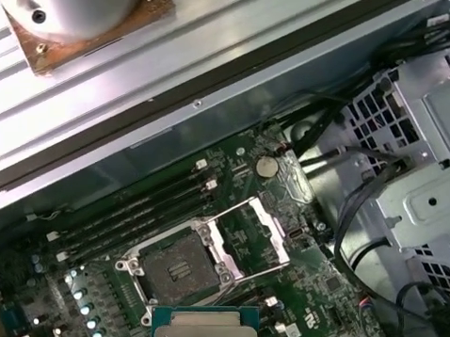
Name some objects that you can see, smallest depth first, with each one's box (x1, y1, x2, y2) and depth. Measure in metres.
- black cable: [351, 237, 391, 271]; 0.346 m
- black cable: [299, 146, 400, 168]; 0.359 m
- black cable: [261, 90, 334, 127]; 0.365 m

